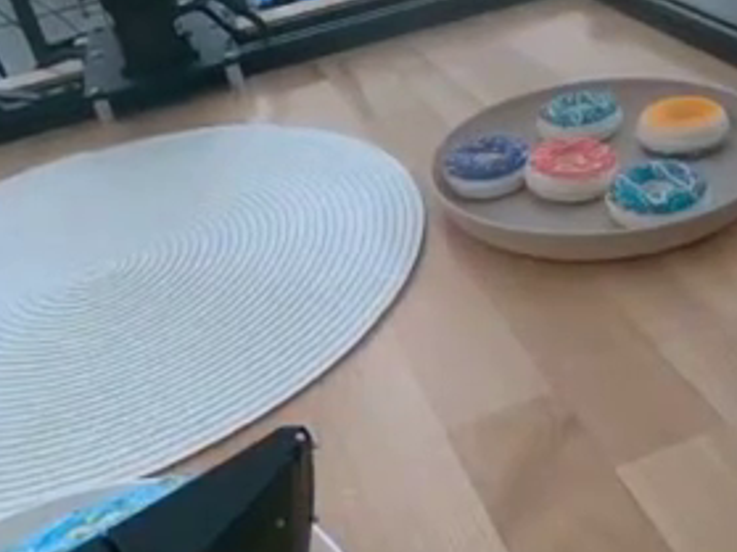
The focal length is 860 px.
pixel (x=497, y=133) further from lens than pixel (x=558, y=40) No
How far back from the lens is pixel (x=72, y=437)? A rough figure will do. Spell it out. Thirty-seven centimetres
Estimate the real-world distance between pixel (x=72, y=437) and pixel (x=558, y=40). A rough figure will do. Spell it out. Forty-eight centimetres
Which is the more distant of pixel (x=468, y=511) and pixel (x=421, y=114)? Pixel (x=421, y=114)
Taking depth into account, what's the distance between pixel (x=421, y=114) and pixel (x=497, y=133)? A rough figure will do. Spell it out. Ten centimetres
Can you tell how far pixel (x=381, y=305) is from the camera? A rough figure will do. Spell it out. Forty-one centimetres
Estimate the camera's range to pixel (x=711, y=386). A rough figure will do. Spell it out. Thirty-two centimetres
